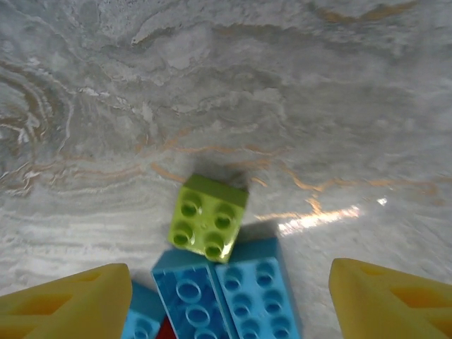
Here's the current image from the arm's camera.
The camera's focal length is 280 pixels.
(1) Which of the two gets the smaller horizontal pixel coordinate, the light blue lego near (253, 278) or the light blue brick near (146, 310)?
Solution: the light blue brick
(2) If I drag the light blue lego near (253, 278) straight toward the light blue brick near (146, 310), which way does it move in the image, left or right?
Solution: left
